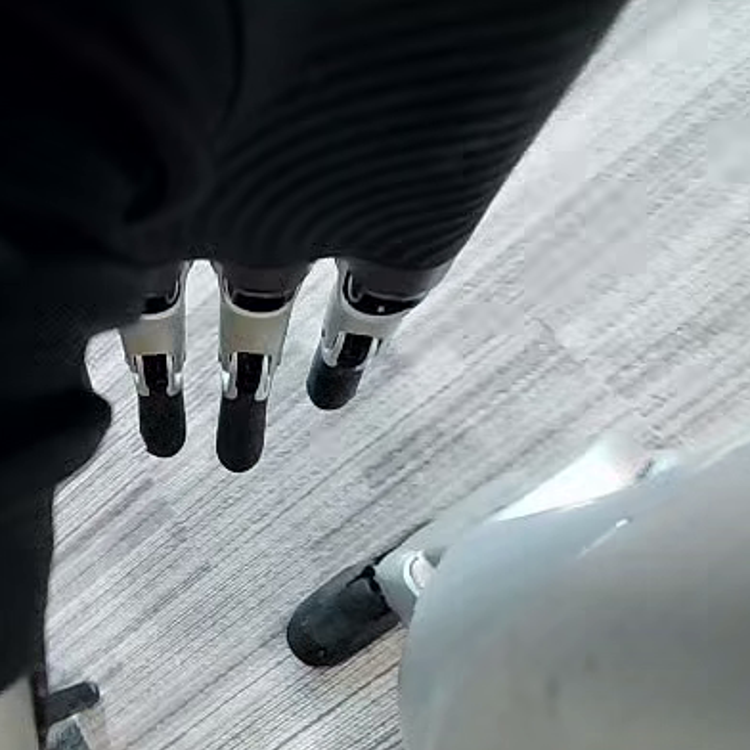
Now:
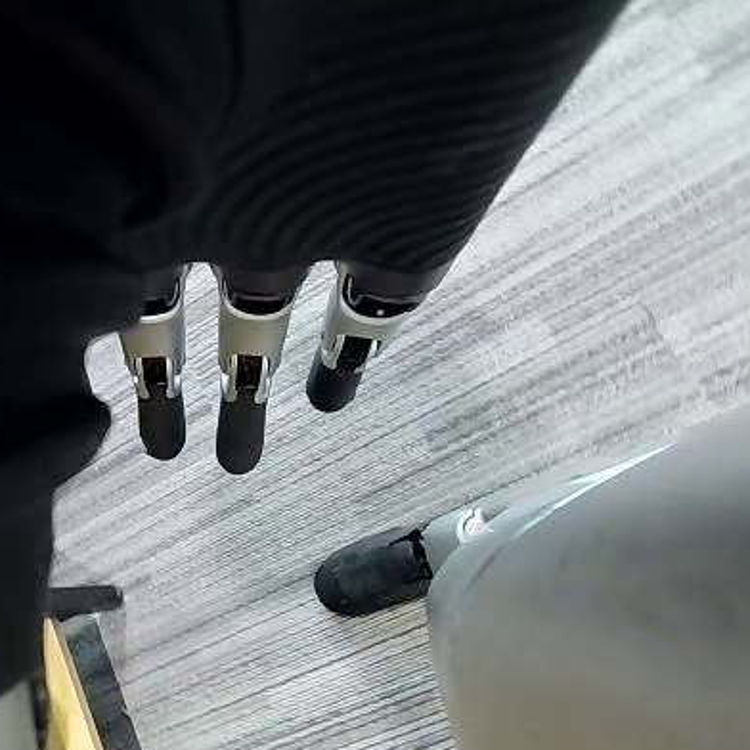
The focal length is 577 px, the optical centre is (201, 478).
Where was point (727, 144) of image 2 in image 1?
[584, 158]
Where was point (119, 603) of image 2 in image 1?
[96, 699]
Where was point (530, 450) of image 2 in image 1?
[464, 470]
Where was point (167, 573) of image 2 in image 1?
[138, 657]
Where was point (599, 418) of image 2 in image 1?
[522, 430]
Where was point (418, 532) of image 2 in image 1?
[371, 568]
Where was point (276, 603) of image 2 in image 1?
[254, 666]
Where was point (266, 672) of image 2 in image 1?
[259, 740]
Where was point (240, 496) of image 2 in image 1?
[197, 564]
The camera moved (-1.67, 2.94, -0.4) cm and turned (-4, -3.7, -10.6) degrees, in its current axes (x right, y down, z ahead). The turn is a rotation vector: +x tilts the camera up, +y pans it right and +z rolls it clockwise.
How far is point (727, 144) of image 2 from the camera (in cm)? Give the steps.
Match in image 1: (584, 158)
Lens distortion: too large to triangulate
Depth ≈ 45.8 cm
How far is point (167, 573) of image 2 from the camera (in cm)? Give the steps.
Match in image 1: (138, 657)
Lens distortion: small
With the camera's turn undone = (138, 657) rotated by (4, 3.7, 10.6) degrees = (149, 602)
Shift in y = 602 − 573 = 29 px
Pixels from centre = 602 − 478 = 124 px
Depth = (focal length × move down − pixels from centre × move ahead) / shift = (577 × 2.94 − 124 × (-0.4)) / 29 = (1696.38 − (-49.6)) / 29 = 1745.98 / 29 = 60.2 cm
